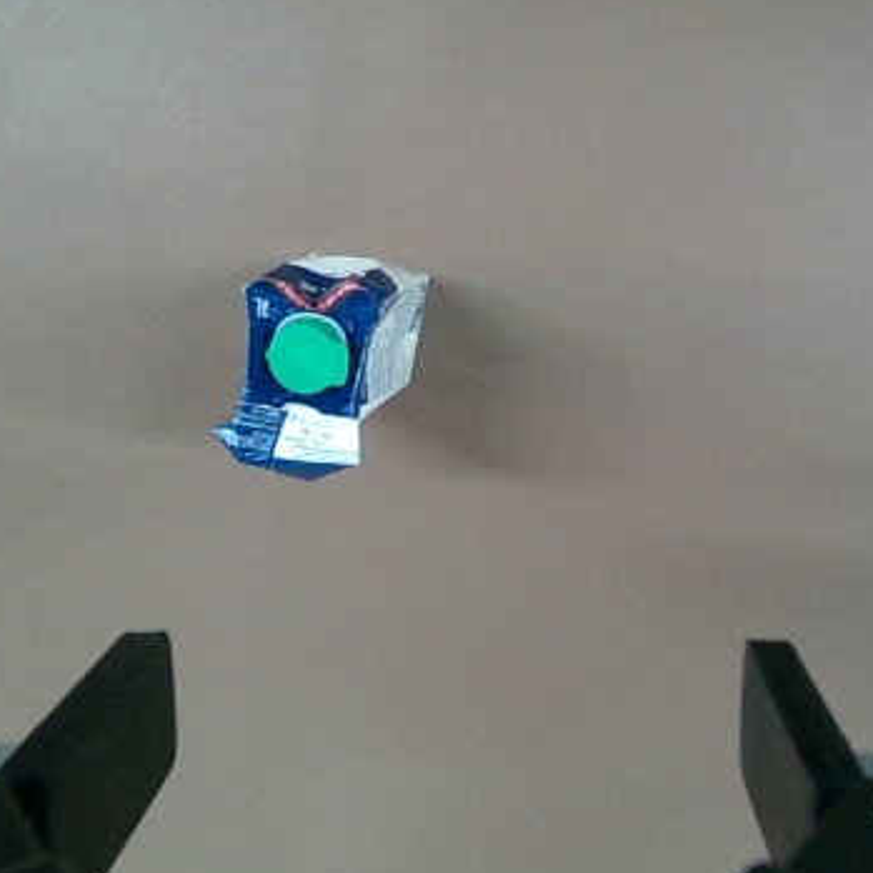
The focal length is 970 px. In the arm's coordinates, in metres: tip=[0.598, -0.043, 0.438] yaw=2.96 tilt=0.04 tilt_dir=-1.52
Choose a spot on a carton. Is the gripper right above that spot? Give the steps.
Carton: at (321, 366)
Spot straight below the gripper: (514, 353)
Gap right in the picture ≈ -0.076 m
Gap up in the picture ≈ 0.020 m
Picture right, in the arm's axes = (cos(yaw), sin(yaw)) = (cos(2.96), sin(2.96)) = (-0.984, 0.181)
Picture up, in the arm's axes = (-sin(yaw), cos(yaw)) = (-0.181, -0.984)
Move = gap right × picture right + gap up × picture up = -0.076 × (-0.984, 0.181) + 0.020 × (-0.181, -0.984) = (0.071, -0.033) m
Target = tip + move = (0.598, -0.043) + (0.071, -0.033) = (0.669, -0.076) m
Distance to move = √(0.071² + (-0.033)²) = 0.078 m
Lined up (within 0.02 m)? 0.078 ≥ 0.02, so no
